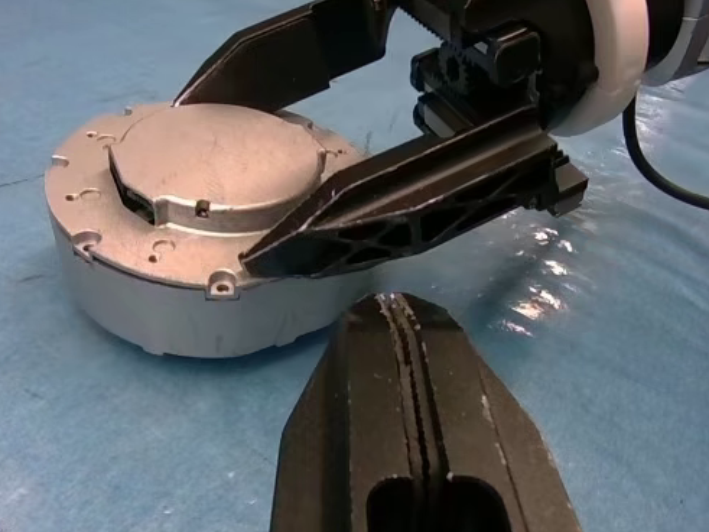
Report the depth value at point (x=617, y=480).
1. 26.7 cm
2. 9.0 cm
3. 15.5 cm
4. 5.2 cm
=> 3
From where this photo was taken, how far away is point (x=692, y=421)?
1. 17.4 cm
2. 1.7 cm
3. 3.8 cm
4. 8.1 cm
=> 1
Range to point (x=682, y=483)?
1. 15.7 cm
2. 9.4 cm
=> 1
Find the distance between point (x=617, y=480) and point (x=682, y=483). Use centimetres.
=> 1.9 cm
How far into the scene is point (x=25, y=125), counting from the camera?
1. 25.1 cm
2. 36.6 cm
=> 1
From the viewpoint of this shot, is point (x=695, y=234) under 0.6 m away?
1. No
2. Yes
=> 2
